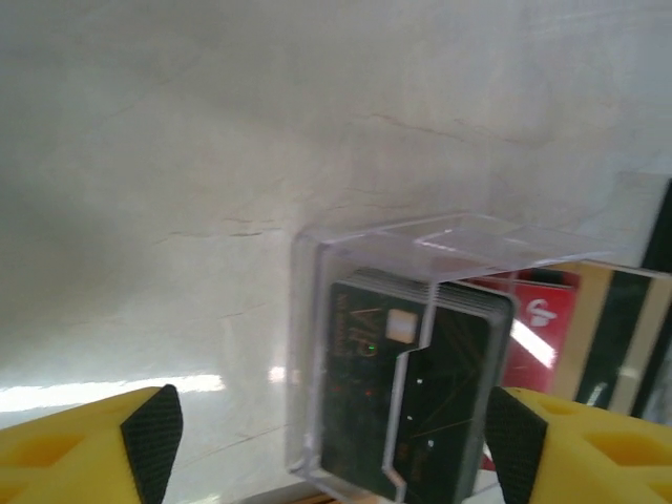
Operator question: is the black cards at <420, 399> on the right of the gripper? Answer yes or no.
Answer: Yes.
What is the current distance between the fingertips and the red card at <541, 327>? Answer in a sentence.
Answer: Right now, the red card at <541, 327> is 94 mm from the gripper tips.
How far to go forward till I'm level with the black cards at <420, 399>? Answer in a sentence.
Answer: Looking down the gripper's axis, the fingertips are behind the black cards at <420, 399> by 34 mm.
